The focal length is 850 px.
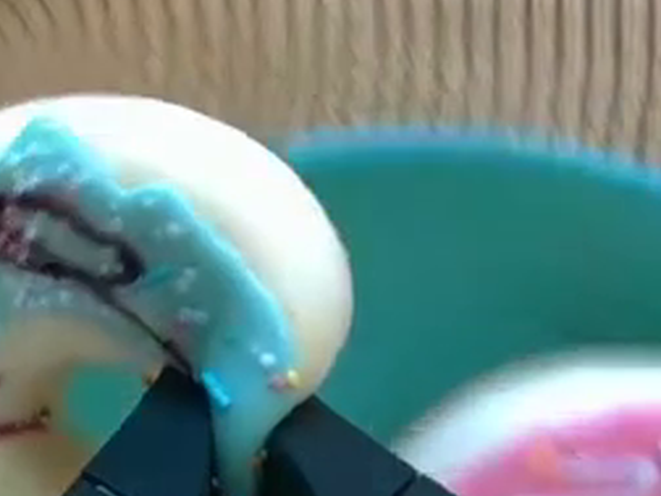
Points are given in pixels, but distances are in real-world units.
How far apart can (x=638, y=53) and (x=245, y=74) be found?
0.232 feet

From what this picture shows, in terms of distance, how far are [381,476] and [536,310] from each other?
0.295ft

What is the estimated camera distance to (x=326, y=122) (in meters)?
0.163

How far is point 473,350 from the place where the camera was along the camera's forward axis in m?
0.161

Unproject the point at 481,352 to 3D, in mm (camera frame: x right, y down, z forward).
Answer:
(26, 19, 161)

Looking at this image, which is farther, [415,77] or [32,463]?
[415,77]

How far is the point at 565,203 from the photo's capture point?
0.159m

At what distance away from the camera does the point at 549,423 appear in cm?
13.5

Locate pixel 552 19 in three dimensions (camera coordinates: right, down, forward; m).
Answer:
(0.039, -0.041, 0.167)

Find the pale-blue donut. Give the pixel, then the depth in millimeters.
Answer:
(72, 337), 102 millimeters

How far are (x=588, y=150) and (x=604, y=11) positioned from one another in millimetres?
26

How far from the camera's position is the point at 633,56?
167 mm

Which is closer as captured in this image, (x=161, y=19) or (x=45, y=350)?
(x=45, y=350)

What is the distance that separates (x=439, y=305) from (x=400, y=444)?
1.02 inches

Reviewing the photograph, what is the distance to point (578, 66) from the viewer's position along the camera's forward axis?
16.7 cm

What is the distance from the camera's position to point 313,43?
0.535 ft

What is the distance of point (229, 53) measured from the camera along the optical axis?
0.162 metres
